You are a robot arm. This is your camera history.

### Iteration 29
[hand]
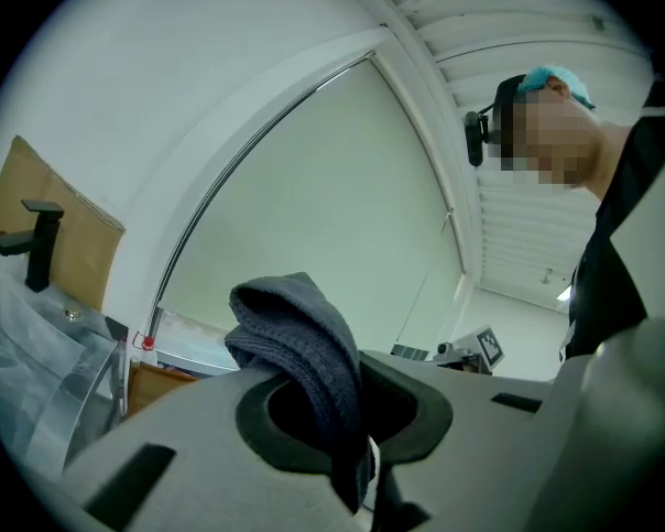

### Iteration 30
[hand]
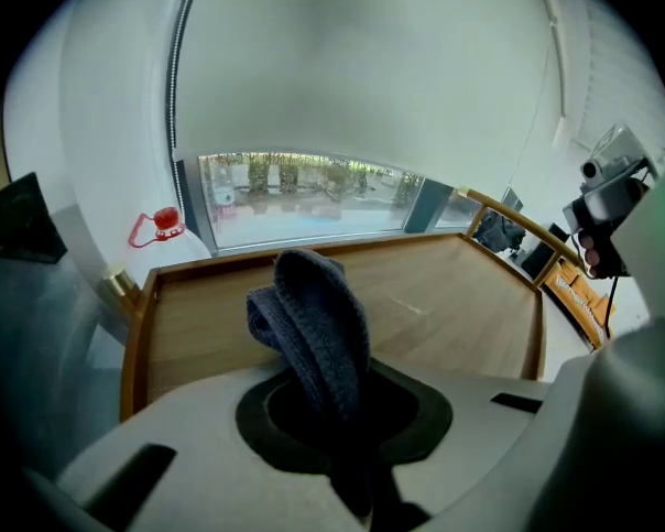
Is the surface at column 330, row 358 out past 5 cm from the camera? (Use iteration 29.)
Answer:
Yes.
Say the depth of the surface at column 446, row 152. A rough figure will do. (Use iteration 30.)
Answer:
The camera is 42 cm from the surface at column 446, row 152.
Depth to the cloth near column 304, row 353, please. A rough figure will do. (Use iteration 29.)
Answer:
The depth is 7 cm.
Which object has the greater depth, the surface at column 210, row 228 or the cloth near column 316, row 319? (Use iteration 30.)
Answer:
It would be the surface at column 210, row 228.
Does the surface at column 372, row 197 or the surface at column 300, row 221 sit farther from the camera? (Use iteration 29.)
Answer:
It would be the surface at column 372, row 197.
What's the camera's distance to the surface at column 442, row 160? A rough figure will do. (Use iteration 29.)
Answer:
Roughly 125 cm from the viewpoint.
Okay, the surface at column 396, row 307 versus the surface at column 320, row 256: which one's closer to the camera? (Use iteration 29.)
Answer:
Looks like the surface at column 320, row 256.
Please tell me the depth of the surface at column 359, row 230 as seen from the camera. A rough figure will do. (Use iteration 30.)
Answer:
That's 80 cm.
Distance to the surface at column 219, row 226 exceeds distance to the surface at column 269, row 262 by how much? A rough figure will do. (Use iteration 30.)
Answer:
My estimate is 33 cm.
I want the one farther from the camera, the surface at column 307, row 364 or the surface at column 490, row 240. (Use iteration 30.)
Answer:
I'd go with the surface at column 490, row 240.
